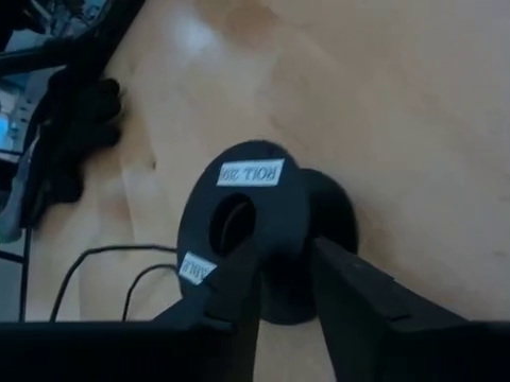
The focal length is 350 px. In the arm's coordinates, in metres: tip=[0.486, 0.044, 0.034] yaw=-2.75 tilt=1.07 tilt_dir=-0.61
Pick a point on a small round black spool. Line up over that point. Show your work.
Small round black spool: pixel (234, 211)
Going straight down, the gripper lands at: (290, 250)
Gap right in the picture ≈ -0.023 m
Gap up in the picture ≈ 0.018 m
Picture right, in the arm's axes = (cos(yaw), sin(yaw)) = (cos(-2.75), sin(-2.75)) = (-0.924, -0.382)
Picture up, in the arm's axes = (-sin(yaw), cos(yaw)) = (0.382, -0.924)
Move = gap right · picture right + gap up · picture up = -0.023 · (-0.924, -0.382) + 0.018 · (0.382, -0.924) = (0.028, -0.008) m
Target = tip + move = (0.486, 0.044) + (0.028, -0.008) = (0.514, 0.036) m
Distance to move = √(0.028² + (-0.008)²) = 0.029 m
Lined up before moving (within 0.02 m)? 0.029 ≥ 0.02, so no
